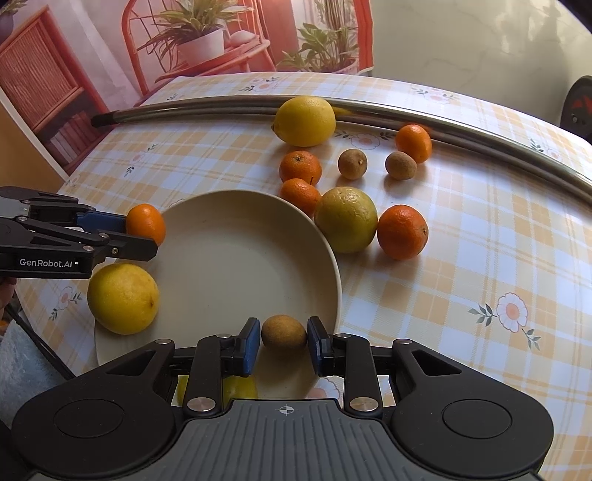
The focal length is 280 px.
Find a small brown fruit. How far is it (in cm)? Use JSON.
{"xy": [283, 331], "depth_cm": 13.4}
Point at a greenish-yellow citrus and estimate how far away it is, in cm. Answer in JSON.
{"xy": [346, 219], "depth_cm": 17.8}
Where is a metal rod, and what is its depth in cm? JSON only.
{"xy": [185, 107], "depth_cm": 37.0}
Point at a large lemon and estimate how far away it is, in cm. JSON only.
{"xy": [305, 120], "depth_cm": 24.4}
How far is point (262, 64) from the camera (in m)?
0.735
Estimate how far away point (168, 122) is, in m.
0.394
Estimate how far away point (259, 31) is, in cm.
64.1
